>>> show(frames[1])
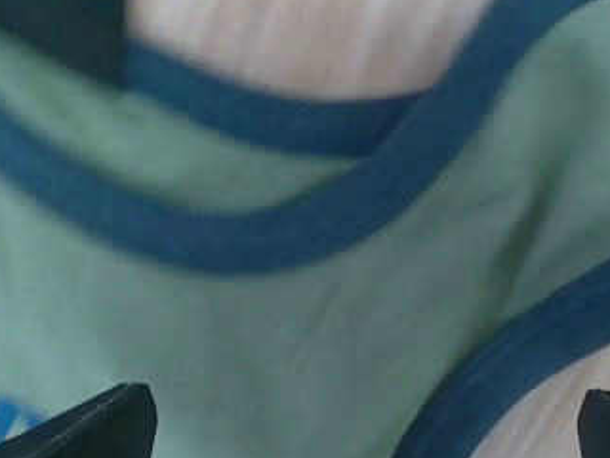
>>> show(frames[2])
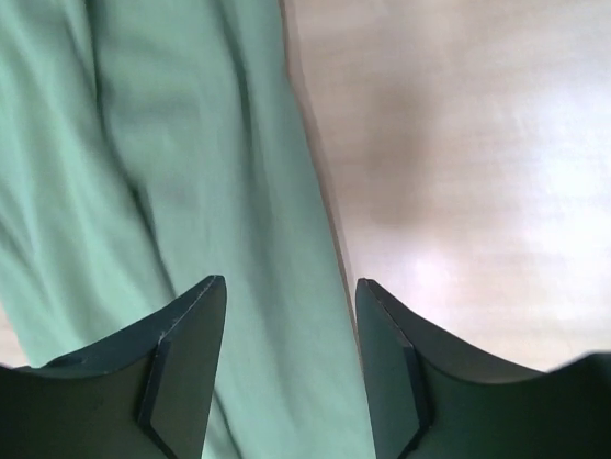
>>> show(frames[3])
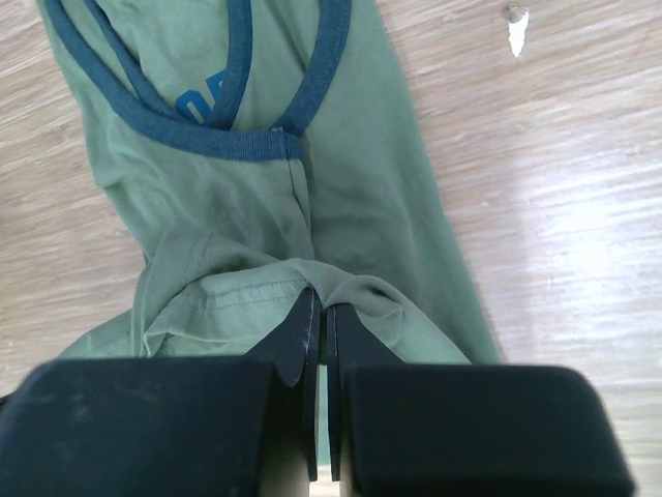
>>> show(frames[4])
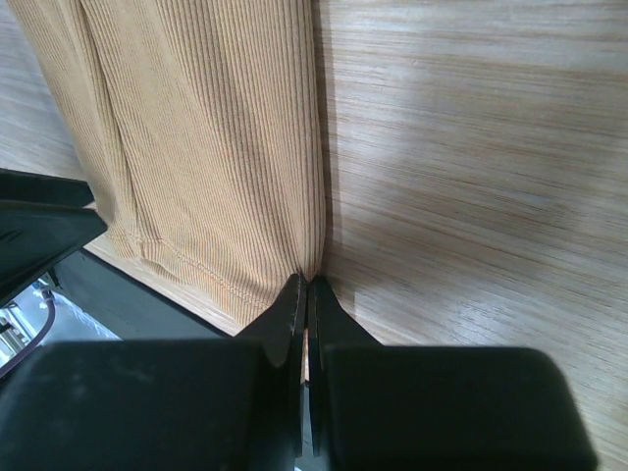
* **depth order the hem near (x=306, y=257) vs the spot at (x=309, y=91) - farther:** the hem near (x=306, y=257)
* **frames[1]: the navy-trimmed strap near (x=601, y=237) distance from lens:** 165mm
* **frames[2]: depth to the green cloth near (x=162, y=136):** 184mm
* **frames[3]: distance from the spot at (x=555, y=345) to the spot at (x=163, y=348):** 223mm
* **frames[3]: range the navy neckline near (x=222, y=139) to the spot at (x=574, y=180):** 198mm
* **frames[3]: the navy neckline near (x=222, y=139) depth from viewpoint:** 235mm
